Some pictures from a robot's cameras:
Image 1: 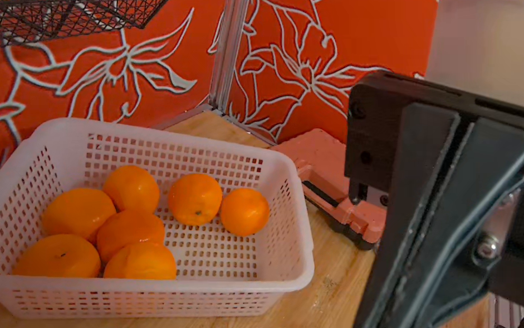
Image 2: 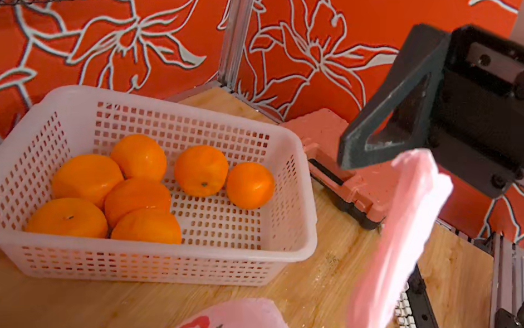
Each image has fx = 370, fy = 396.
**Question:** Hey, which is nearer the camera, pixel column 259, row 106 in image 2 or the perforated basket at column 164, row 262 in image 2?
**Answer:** The perforated basket at column 164, row 262 in image 2.

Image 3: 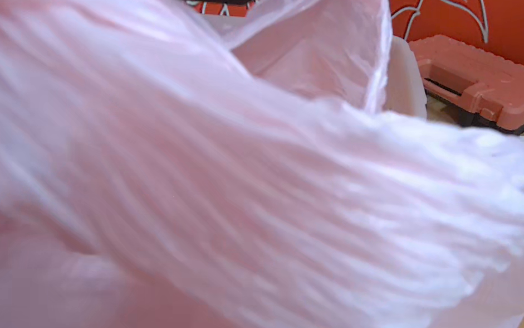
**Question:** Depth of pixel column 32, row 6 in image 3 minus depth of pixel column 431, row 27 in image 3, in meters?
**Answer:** Estimated -0.660 m.

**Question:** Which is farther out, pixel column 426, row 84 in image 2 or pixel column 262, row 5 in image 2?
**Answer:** Pixel column 262, row 5 in image 2 is deeper.

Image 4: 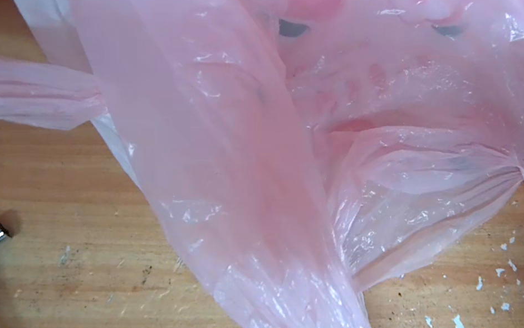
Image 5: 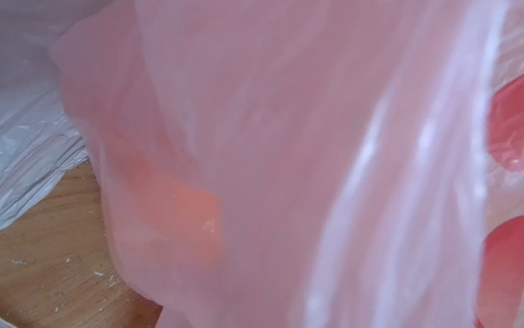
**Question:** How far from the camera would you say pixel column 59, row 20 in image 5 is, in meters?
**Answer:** The camera is 0.254 m from pixel column 59, row 20 in image 5.

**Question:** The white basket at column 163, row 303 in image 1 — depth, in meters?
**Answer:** About 0.481 m.

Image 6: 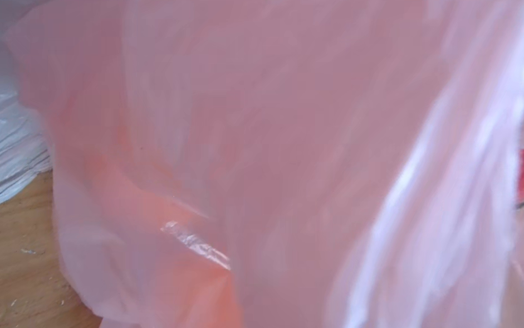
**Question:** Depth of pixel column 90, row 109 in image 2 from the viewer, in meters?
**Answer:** It's roughly 0.612 m from the lens.

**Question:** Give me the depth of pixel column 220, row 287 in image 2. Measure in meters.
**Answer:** Approximately 0.529 m.

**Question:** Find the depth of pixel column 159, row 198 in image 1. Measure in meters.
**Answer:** About 0.656 m from the camera.

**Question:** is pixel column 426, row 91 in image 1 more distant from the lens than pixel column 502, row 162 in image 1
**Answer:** Yes

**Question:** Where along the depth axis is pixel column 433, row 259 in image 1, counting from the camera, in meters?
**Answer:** Depth: 0.087 m.

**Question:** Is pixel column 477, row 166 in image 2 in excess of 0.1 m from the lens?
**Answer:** Yes

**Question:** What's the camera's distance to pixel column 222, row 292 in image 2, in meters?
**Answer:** Pixel column 222, row 292 in image 2 sits about 0.526 m away.

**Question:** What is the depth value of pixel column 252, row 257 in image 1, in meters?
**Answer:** Somewhere near 0.608 m.

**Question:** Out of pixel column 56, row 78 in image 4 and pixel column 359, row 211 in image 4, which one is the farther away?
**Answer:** Pixel column 359, row 211 in image 4 is the more distant one.

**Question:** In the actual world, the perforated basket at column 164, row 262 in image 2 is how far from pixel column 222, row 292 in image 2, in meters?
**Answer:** Approximately 0.095 m.

